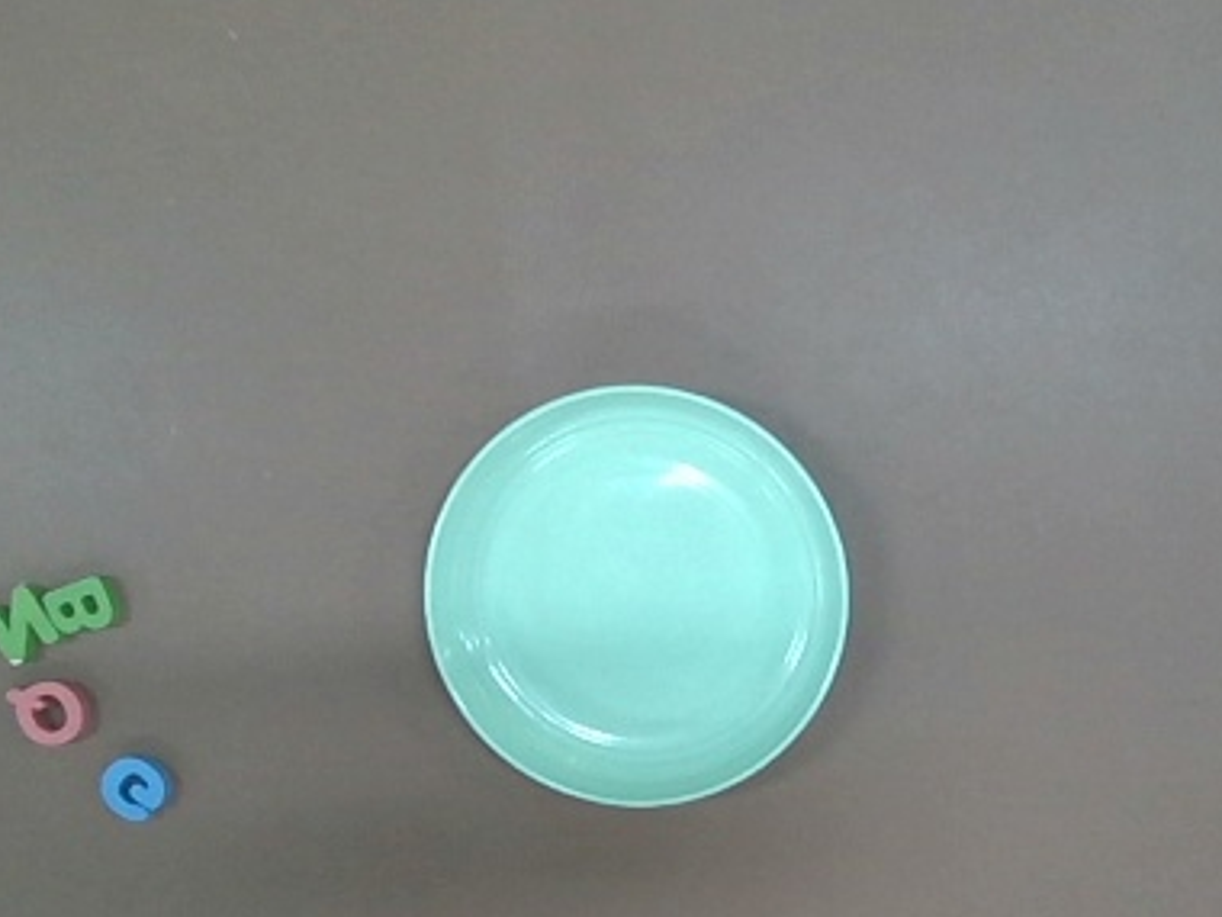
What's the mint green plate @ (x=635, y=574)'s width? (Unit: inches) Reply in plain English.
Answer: The estimated width of the mint green plate @ (x=635, y=574) is 8 in.
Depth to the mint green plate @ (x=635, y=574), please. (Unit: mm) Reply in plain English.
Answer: Relative to the camera, the mint green plate @ (x=635, y=574) sits at a depth of 602 mm.
